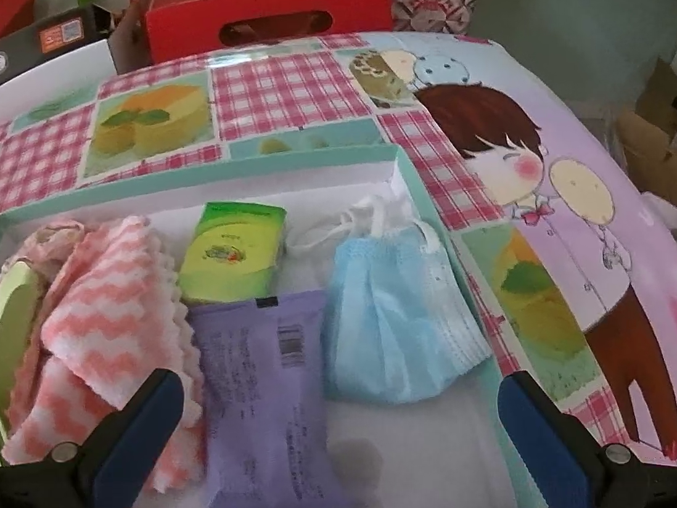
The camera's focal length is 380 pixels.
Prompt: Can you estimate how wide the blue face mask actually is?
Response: 6.5 centimeters

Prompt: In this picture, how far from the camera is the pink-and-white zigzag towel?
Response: 13.0 centimeters

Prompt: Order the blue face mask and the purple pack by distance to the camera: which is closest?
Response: The purple pack

